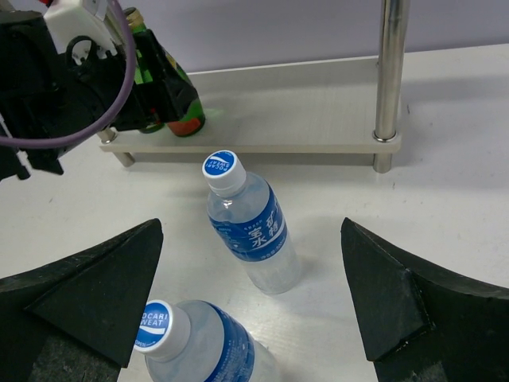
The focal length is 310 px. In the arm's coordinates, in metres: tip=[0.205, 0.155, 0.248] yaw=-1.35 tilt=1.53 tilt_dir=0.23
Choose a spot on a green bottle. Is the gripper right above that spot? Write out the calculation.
Green bottle: at (189, 125)
Where the gripper would land: (315, 340)
Gap right in the image ≈ -0.157 m
Gap up in the image ≈ 0.300 m
Image right, in the arm's axes = (cos(yaw), sin(yaw)) = (cos(-1.35), sin(-1.35)) = (0.219, -0.976)
Image up, in the arm's axes = (-sin(yaw), cos(yaw)) = (0.976, 0.219)
Move = gap right × image right + gap up × image up = -0.157 × (0.219, -0.976) + 0.300 × (0.976, 0.219) = (0.258, 0.219) m
Goal = tip + move = (0.205, 0.155) + (0.258, 0.219) = (0.463, 0.374) m
Distance to move = √(0.258² + 0.219²) = 0.338 m
Lined up (within 0.02 m)? 0.338 ≥ 0.02, so no
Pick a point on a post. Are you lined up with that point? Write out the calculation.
Post: at (393, 36)
Where the gripper would land: (315, 340)
Gap right in the image ≈ 0.121 m
Gap up in the image ≈ 0.222 m
Image right, in the arm's axes = (cos(yaw), sin(yaw)) = (cos(-1.35), sin(-1.35)) = (0.219, -0.976)
Image up, in the arm's axes = (-sin(yaw), cos(yaw)) = (0.976, 0.219)
Move = gap right × image right + gap up × image up = 0.121 × (0.219, -0.976) + 0.222 × (0.976, 0.219) = (0.243, -0.069) m
Goal = tip + move = (0.205, 0.155) + (0.243, -0.069) = (0.448, 0.086) m
Distance to move = √(0.243² + (-0.069)²) = 0.253 m
Lined up (within 0.02 m)? 0.253 ≥ 0.02, so no
